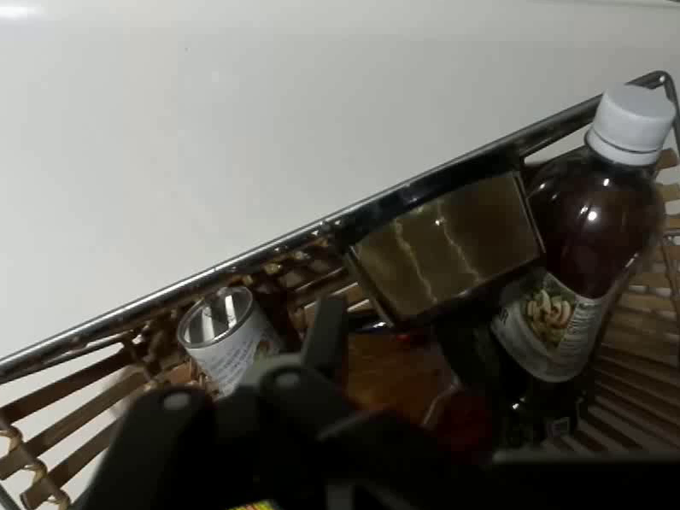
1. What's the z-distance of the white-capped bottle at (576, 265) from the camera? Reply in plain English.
The depth is 0.277 metres.
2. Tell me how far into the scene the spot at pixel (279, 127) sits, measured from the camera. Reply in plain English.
0.326 metres.
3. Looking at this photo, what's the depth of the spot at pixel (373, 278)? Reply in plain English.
0.253 metres, roughly.
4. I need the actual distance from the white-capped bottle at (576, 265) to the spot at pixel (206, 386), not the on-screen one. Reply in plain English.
Looks like 0.201 metres.
